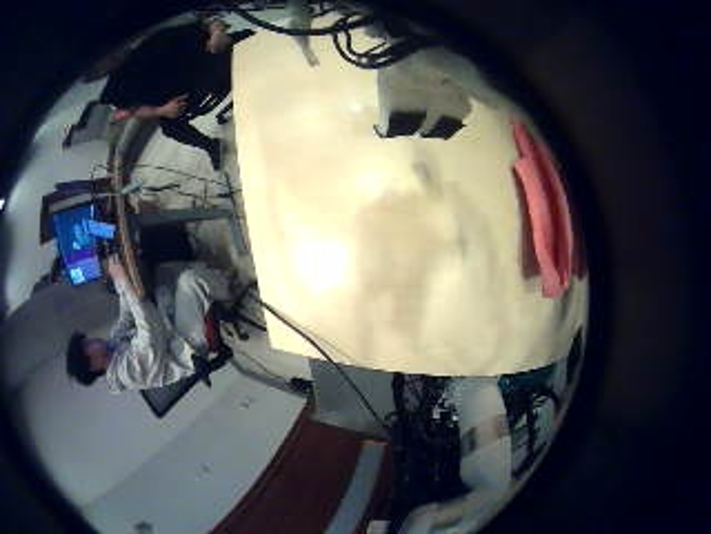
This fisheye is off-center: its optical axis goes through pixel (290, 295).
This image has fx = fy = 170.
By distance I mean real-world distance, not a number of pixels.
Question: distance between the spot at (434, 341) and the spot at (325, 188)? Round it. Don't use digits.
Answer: Twenty-six centimetres.

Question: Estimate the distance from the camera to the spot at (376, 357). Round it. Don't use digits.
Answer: Twenty-four centimetres.

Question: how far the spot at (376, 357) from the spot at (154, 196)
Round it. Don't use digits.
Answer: Two hundred seventy-one centimetres.

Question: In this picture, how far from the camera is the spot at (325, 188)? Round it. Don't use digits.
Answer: Eighteen centimetres.

